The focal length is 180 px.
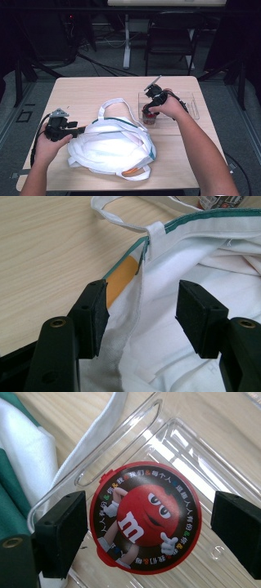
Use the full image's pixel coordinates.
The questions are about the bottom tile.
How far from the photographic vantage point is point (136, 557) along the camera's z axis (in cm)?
9.6

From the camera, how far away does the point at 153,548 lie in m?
0.10

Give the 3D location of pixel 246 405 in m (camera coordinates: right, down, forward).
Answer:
(0.127, -0.092, 0.190)

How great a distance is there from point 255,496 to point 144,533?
0.15m

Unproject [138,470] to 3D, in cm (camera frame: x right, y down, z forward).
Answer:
(0.4, -0.9, 8.7)

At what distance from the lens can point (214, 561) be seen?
0.17 metres

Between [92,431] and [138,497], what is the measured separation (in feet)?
0.34

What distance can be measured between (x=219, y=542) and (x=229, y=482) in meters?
0.06

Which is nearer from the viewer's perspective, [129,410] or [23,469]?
[23,469]

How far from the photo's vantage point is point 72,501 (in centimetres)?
8.2

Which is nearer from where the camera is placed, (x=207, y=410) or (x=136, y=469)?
(x=136, y=469)

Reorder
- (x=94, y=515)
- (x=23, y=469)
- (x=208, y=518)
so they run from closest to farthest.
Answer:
(x=94, y=515) < (x=23, y=469) < (x=208, y=518)

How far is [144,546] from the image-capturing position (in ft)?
0.32

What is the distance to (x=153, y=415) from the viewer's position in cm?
19.2

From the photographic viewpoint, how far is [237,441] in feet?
0.61

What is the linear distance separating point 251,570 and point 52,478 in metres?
0.16

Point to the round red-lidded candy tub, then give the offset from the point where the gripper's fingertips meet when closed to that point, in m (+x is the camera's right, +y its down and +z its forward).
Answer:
(146, 516), offset (-0.003, 0.006, -0.029)

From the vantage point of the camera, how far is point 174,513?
0.08m
